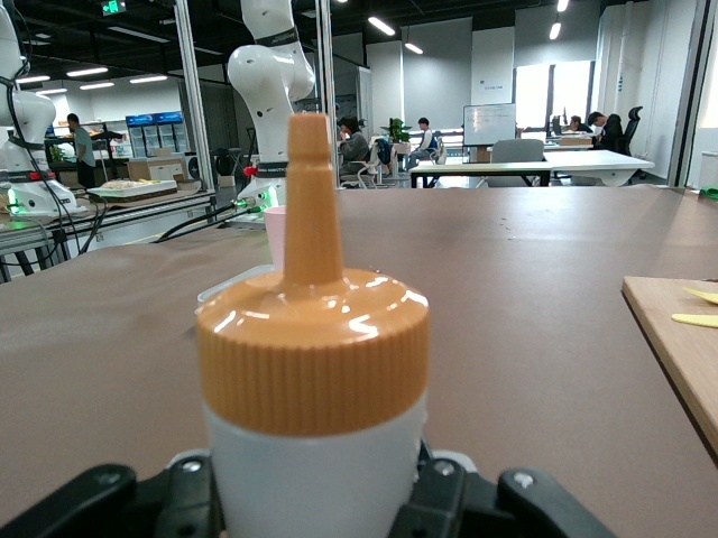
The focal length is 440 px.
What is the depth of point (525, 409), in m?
0.318
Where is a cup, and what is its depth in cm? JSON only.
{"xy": [275, 215], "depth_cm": 46.4}
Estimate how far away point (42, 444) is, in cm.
30.5
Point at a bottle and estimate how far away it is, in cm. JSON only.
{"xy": [315, 348], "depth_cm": 8.1}
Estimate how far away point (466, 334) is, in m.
0.443
